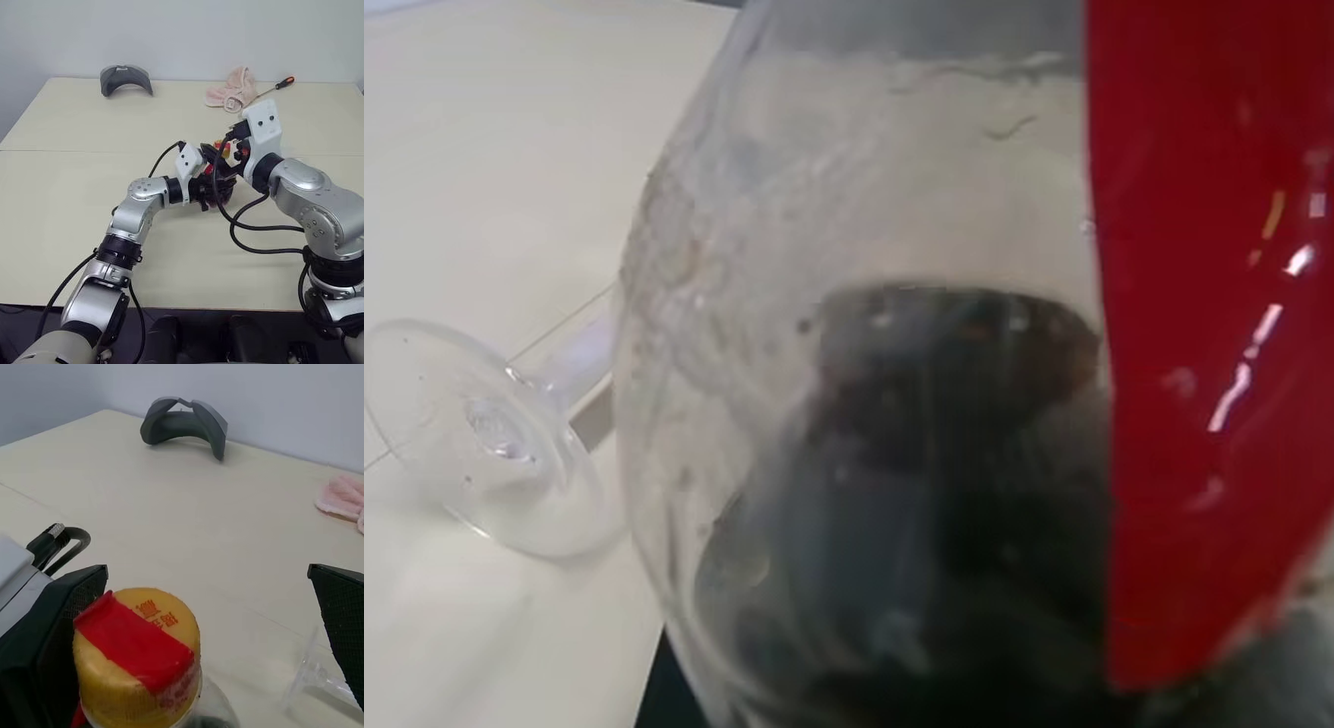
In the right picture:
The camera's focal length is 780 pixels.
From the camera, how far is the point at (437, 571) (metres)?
Approximately 0.194 metres.

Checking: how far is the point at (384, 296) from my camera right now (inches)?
Maybe 11.5 inches.

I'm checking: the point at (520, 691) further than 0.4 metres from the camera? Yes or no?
no

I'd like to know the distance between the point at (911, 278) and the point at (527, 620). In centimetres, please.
Best guess: 12.0 centimetres.

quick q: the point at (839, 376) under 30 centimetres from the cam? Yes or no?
yes

